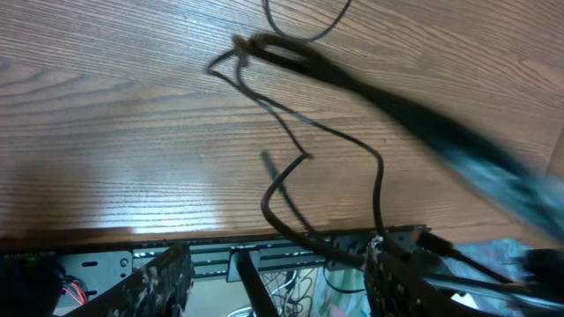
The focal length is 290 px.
**Where along the depth axis is point (x=244, y=114), counting from the camera?
A) 1.5 in
B) 3.3 in
C) 15.3 in
D) 7.1 in**
C)

**camera to point (x=355, y=123) distance pls
A) 11.4 in
B) 7.1 in
C) 18.3 in**
C)

**camera to point (x=505, y=254) distance pls
A) 61.7 in
B) 220.5 in
C) 32.6 in
D) 116.6 in**
C)

**Depth estimate for point (x=444, y=84), please.
A) 11.9 in
B) 20.4 in
C) 6.9 in**
B)

